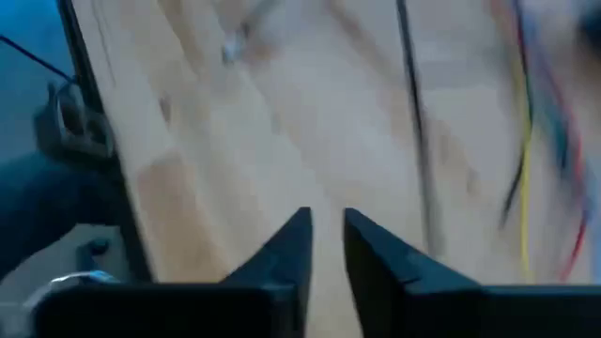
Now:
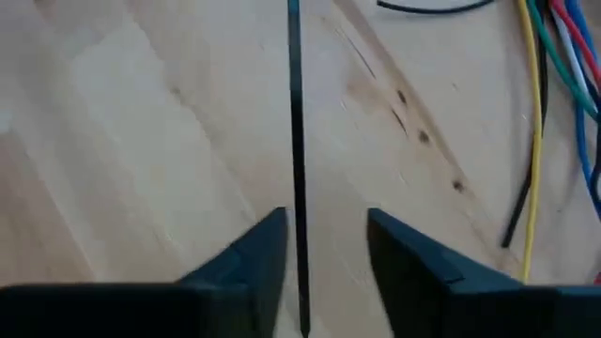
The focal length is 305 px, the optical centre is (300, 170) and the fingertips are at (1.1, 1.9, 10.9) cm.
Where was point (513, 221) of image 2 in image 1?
[509, 198]
